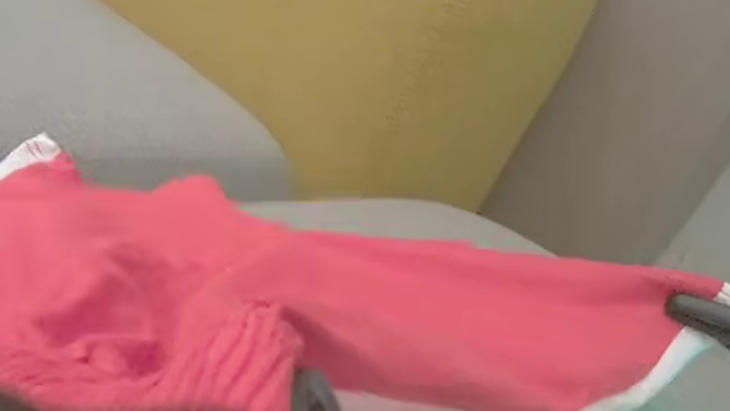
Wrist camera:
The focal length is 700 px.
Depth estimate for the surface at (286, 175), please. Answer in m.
around 0.728 metres
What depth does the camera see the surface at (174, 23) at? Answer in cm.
around 80.9 centimetres
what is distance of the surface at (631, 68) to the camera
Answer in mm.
around 877 millimetres
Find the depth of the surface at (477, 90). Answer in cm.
around 77.9 centimetres
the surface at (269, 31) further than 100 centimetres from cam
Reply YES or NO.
NO
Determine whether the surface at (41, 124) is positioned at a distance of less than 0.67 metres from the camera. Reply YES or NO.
YES
